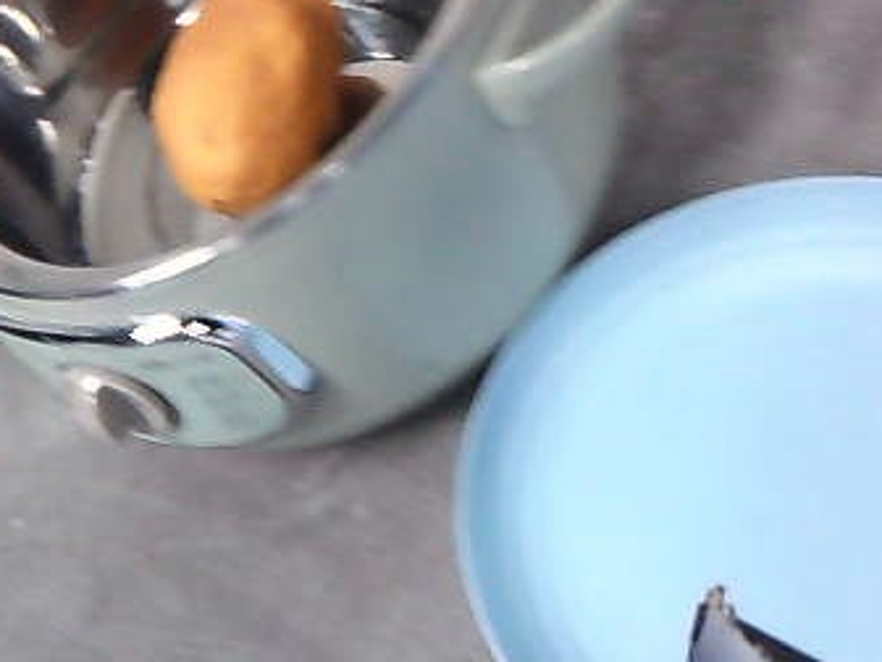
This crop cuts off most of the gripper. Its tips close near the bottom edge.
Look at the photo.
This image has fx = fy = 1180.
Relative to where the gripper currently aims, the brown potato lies 1.0 cm to the left and 3.0 cm up.
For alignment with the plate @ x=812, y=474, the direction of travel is right.
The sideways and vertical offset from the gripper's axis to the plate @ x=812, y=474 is 16.0 cm to the right and 7.5 cm down.
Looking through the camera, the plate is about 35.6 cm away.
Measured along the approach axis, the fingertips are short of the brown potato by 30.0 cm.
